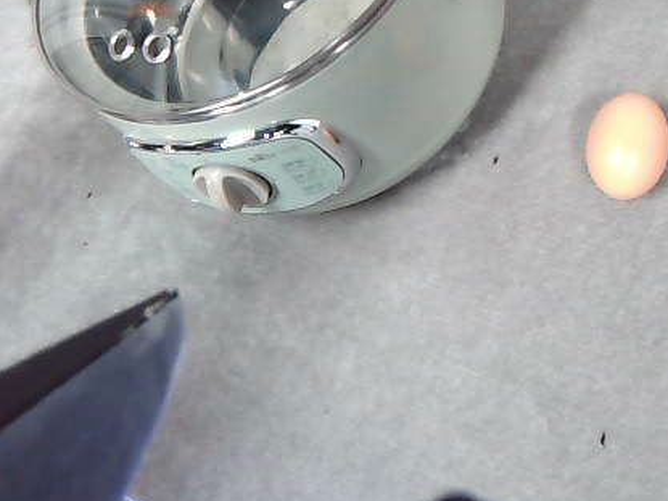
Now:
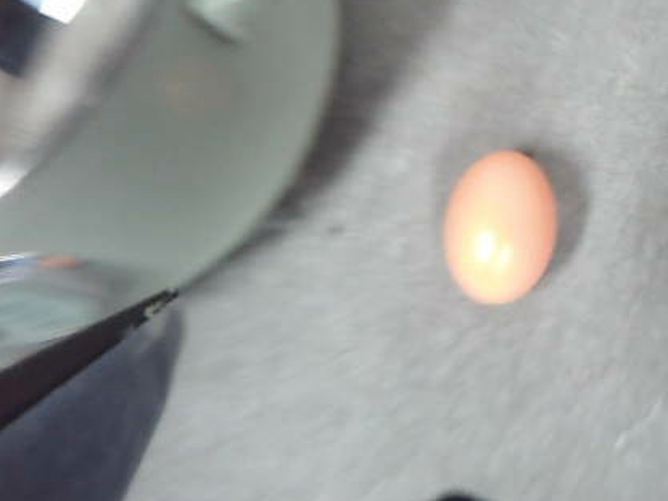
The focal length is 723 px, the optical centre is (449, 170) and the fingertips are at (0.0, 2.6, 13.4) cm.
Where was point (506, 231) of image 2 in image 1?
[633, 146]
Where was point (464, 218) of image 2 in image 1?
[602, 136]
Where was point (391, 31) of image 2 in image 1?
[539, 23]
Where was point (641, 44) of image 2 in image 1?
out of view
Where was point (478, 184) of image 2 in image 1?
[612, 115]
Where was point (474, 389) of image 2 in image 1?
[603, 266]
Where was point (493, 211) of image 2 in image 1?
[623, 132]
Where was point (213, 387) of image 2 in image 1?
[403, 265]
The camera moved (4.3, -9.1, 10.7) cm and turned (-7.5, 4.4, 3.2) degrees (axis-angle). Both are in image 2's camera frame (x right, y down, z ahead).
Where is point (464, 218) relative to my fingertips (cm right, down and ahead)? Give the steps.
Match in image 1: (602, 136)
Lens distortion: small
With the camera's turn undone = (602, 136) rotated by (7.5, -4.4, -3.2) degrees = (542, 34)
Parallax in y = 34 - 218 = -184 px
Pixels from centre = 34 - 170 = -136 px
Depth = (focal length * move down - pixels from centre * move ahead) / parallax = (723 * (-9.1) - (-136) * 10.7) / (-184) = (-6579.3 - (-1455.2)) / (-184) = -5124.1 / (-184) = 27.8 cm
Right of the camera = (x - centre x) * depth / focal length = (464 - 449) * 27.8 / 723 = 0.6 cm
Down from the camera = (y - centre y) * depth / focal length = (218 - 170) * 27.8 / 723 = 1.8 cm
Offset = (right, down, depth) - fingertips = (0.6, 1.8, 27.8) - (0.0, 2.6, 13.4) = (0.6, -0.8, 14.4) cm
Would the fingertips close on that exact spot? no
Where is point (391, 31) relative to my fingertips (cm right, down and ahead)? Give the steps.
Match in image 1: (539, 23)
Lens distortion: small
With the camera's turn undone = (539, 23) rotated by (7.5, -4.4, -3.2) degrees = (474, -81)
Parallax in y = -81 - 31 = -112 px
Pixels from centre = -81 - 170 = -251 px
Depth = (focal length * move down - pixels from centre * move ahead) / parallax = (723 * (-9.1) - (-251) * 10.7) / (-112) = (-6579.3 - (-2685.7)) / (-112) = -3893.6 / (-112) = 34.8 cm
Right of the camera = (x - centre x) * depth / focal length = (391 - 449) * 34.8 / 723 = -2.8 cm
Down from the camera = (y - centre y) * depth / focal length = (31 - 170) * 34.8 / 723 = -6.7 cm
Offset = (right, down, depth) - fingertips = (-2.8, -6.7, 34.8) - (0.0, 2.6, 13.4) = (-2.8, -9.3, 21.4) cm
Would the fingertips close on that exact spot? no
